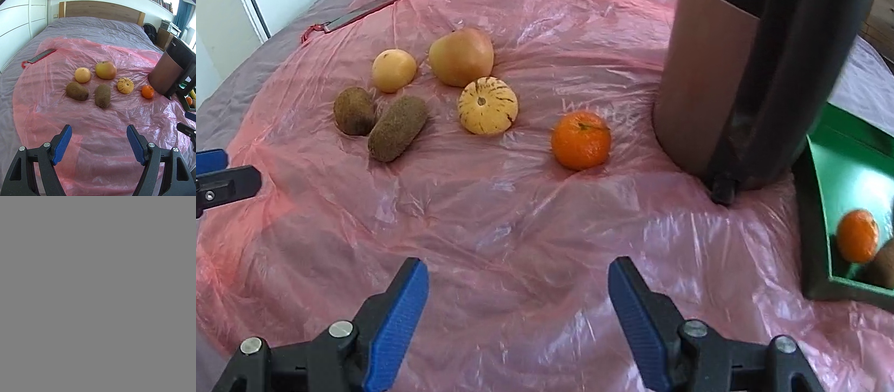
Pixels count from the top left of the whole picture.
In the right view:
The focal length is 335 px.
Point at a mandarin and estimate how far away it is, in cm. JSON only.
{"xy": [581, 141], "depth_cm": 24.9}
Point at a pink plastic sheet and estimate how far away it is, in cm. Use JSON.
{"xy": [507, 245], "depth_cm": 21.5}
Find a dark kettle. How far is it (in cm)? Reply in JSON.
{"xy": [755, 29], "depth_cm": 14.1}
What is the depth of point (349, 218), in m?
0.24
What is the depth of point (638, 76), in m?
0.32
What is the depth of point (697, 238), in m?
0.20
